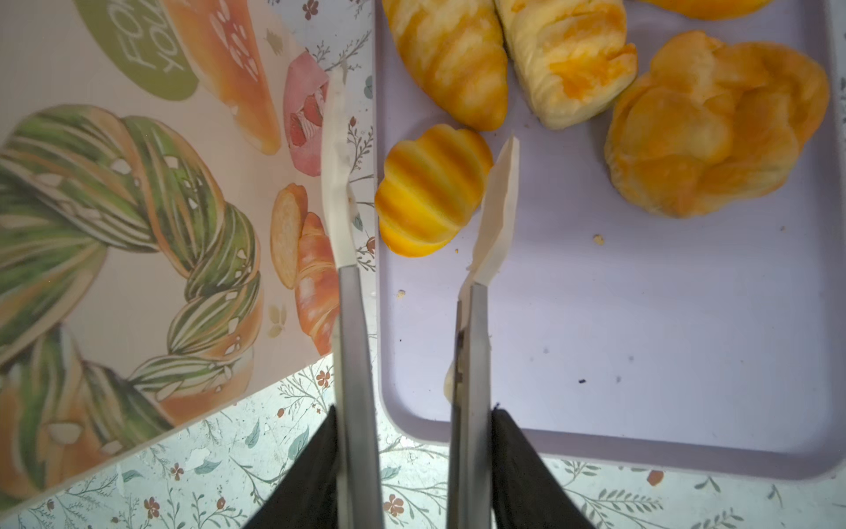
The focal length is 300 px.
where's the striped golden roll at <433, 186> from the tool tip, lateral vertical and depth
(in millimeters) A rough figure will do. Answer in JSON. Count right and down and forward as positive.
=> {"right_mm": 10, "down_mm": -43, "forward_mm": 116}
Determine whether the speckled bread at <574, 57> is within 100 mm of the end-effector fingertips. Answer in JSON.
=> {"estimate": false}
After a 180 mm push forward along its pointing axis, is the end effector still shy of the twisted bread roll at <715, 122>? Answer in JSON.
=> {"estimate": false}
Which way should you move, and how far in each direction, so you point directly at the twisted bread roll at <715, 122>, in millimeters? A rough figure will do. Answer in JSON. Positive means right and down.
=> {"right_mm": 146, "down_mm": -78}
